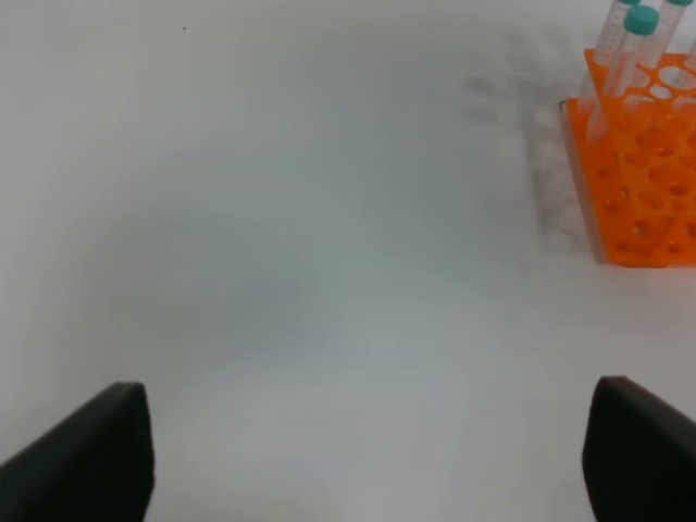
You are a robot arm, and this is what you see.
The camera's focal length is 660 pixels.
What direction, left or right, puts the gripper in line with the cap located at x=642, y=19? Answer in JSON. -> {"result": "right"}
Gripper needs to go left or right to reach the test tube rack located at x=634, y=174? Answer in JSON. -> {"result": "right"}
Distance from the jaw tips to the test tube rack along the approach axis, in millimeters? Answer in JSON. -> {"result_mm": 349}
